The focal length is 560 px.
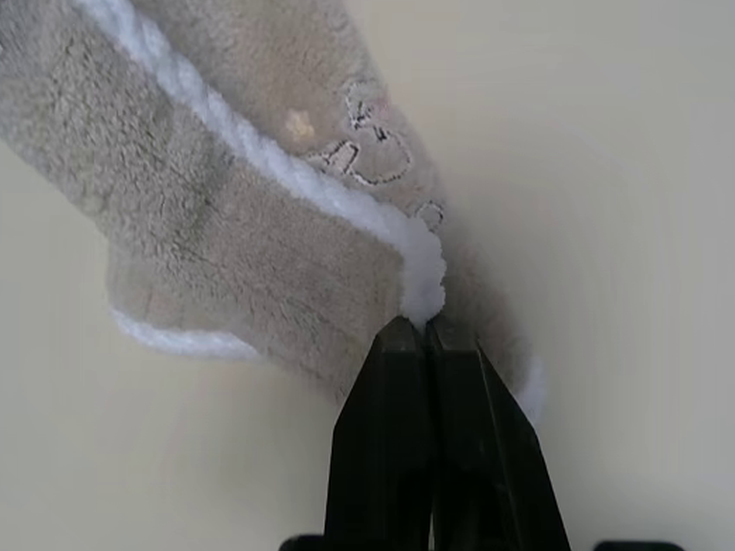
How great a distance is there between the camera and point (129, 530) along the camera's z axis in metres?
0.177

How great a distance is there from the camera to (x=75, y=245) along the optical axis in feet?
0.677

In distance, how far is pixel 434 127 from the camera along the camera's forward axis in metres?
0.175

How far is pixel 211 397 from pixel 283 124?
8.9cm

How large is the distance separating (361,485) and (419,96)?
13.8 centimetres

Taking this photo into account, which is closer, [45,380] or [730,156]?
[730,156]

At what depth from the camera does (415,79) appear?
0.181 metres

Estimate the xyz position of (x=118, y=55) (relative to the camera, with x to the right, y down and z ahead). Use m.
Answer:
(-0.065, -0.057, 0.144)

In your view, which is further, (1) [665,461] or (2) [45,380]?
(2) [45,380]

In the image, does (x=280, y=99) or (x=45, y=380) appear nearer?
(x=280, y=99)

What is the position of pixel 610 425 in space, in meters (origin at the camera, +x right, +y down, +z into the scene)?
(0.063, 0.039, 0.143)

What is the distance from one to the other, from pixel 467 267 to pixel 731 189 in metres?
0.073

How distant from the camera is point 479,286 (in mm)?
153

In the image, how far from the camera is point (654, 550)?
0.061 metres

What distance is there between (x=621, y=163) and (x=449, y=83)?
0.192 ft

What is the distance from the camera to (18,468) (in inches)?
7.68

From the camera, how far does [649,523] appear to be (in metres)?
0.135

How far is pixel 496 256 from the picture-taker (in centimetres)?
16.0

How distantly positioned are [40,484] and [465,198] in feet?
0.572

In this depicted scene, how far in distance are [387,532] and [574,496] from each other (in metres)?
0.095

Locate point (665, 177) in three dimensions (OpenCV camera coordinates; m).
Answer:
(0.082, -0.027, 0.152)
